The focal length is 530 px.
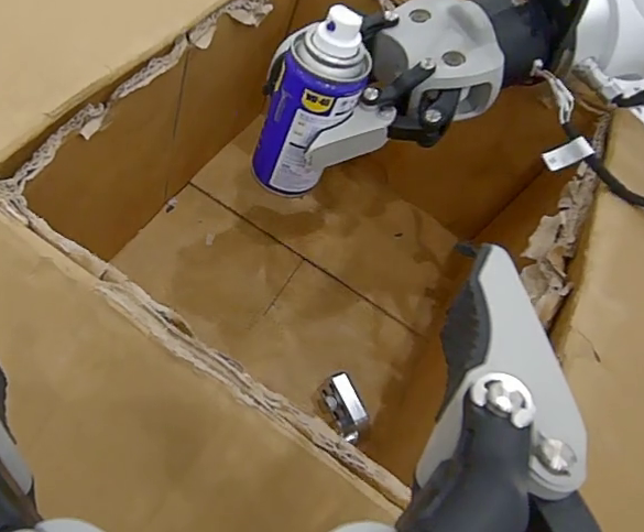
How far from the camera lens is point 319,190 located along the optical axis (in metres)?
0.45

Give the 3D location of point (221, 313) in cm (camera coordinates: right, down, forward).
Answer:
(-6.9, 3.3, 36.7)

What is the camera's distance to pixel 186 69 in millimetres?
291

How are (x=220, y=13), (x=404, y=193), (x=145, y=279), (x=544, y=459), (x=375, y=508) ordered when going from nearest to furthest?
(x=544, y=459)
(x=375, y=508)
(x=220, y=13)
(x=145, y=279)
(x=404, y=193)

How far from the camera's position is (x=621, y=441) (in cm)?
22.6

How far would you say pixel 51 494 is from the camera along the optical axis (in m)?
0.18

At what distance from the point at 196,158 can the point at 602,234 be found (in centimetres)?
25.9

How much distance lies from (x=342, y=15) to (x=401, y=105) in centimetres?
6.0

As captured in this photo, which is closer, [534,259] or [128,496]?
[128,496]

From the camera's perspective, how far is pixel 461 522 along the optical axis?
2.92 inches

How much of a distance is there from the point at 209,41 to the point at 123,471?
23.6cm

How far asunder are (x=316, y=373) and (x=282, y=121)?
17.3 centimetres

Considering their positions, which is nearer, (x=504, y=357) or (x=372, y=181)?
(x=504, y=357)

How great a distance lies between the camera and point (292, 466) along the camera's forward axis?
18.2cm

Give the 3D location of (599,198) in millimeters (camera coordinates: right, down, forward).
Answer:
(142, -35, 299)

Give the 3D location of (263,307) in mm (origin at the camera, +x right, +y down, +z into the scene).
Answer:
(-42, 30, 381)

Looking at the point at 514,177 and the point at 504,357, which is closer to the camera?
the point at 504,357

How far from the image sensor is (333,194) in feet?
1.50

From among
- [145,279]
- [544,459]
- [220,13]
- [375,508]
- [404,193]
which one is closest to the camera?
[544,459]

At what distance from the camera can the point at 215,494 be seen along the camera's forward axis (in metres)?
0.18

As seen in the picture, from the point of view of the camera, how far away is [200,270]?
0.38 m

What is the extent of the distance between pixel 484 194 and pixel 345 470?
304 mm
